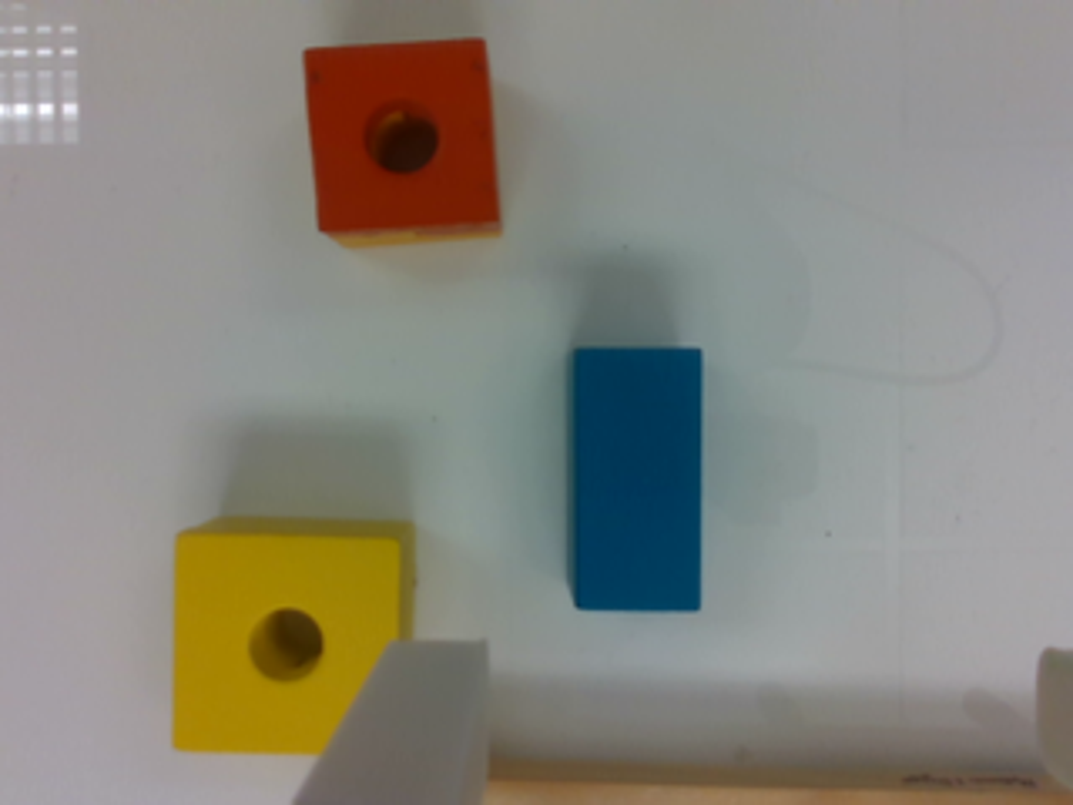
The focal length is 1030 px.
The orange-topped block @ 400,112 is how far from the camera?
0.235 m
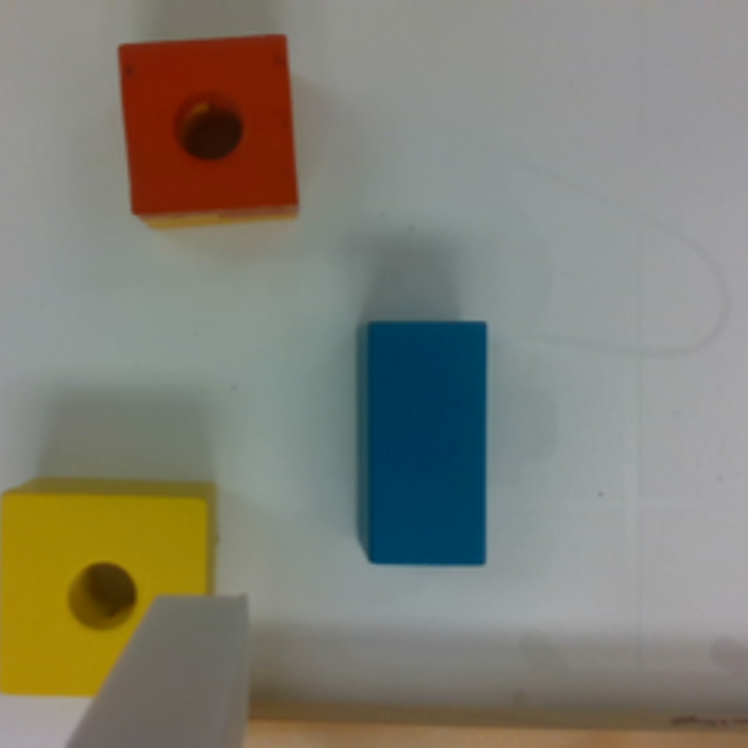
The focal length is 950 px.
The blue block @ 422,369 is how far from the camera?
0.230 m
